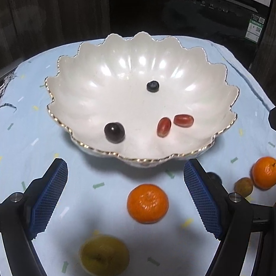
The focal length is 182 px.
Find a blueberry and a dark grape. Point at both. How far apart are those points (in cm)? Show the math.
Blueberry: pixel (153, 86), depth: about 30.7 cm
Dark grape: pixel (114, 132), depth: about 23.1 cm
Gap in the image plane: about 9.4 cm
Depth gap = 30.7 - 23.1 = 7.6 cm
Distance = sqrt(gap in the image plane^2 + depth gap^2) = sqrt(9.4^2 + 7.6^2) = 12.1 cm
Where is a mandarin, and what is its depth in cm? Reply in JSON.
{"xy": [148, 204], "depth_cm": 16.3}
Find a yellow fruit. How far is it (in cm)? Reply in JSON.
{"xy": [105, 256], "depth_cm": 11.9}
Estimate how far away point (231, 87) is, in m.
0.24
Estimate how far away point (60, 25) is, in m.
0.58
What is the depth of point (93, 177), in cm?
21.7
